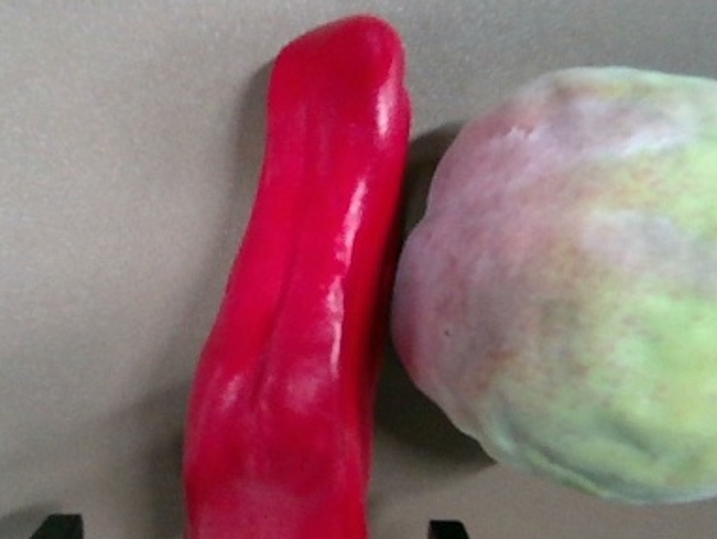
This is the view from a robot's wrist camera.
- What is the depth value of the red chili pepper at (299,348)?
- 12.6 cm.
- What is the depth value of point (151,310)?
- 15.0 cm.
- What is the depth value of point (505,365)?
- 11.5 cm.
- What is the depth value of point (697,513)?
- 19.1 cm.
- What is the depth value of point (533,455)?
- 11.8 cm.
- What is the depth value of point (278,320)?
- 12.7 cm.
